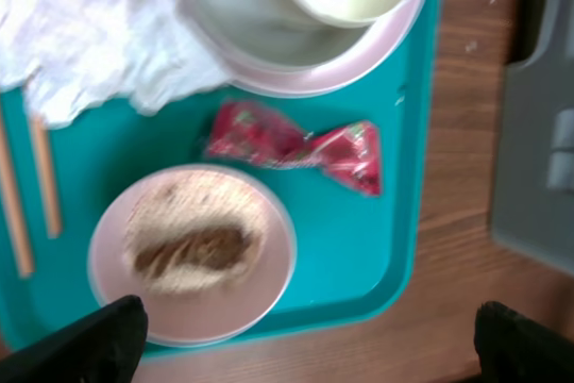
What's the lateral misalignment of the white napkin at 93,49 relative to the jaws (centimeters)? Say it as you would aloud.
Left by eleven centimetres.
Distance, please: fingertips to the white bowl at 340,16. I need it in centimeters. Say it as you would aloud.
Thirteen centimetres.
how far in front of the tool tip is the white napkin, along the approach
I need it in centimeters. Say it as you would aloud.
Twelve centimetres.
